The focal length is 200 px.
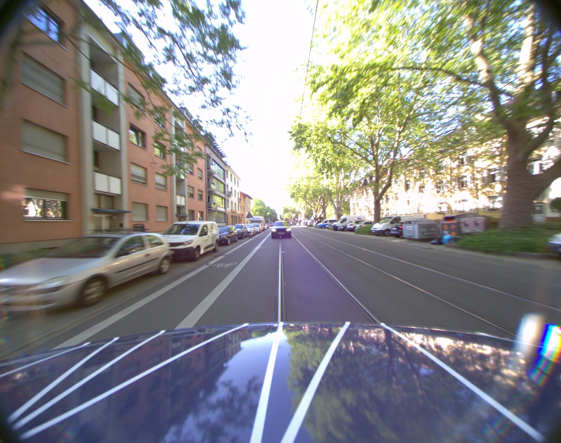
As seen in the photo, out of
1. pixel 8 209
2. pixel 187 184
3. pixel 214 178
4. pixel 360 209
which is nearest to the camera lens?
pixel 8 209

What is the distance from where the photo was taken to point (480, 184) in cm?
2217

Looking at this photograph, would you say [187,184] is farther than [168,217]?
Yes

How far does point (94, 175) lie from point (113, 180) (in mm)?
1251

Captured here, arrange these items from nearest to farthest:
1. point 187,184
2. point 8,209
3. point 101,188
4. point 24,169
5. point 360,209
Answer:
point 8,209 < point 24,169 < point 101,188 < point 187,184 < point 360,209

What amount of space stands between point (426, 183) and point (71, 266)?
38205 millimetres

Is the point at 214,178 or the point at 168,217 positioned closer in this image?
the point at 168,217

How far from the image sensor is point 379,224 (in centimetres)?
1911

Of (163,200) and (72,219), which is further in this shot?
(163,200)

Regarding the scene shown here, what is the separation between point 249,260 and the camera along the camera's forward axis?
892 centimetres

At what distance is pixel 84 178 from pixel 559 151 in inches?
1314

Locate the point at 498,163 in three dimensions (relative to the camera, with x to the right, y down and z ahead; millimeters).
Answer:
(22357, -6181, 20297)

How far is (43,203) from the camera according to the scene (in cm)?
904

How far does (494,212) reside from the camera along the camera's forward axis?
20.9 m

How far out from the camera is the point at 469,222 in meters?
11.1

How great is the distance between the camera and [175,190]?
19.7 metres

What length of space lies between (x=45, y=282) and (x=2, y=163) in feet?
27.5

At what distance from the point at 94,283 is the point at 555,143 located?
97.3ft

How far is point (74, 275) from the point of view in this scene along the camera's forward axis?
12.6 feet

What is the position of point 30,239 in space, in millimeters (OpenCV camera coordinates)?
(-10708, 688, 8415)

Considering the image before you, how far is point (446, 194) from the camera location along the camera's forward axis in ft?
87.9

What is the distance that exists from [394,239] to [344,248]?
725 cm

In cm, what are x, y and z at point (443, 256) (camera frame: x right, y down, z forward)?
(719, 146, 875)
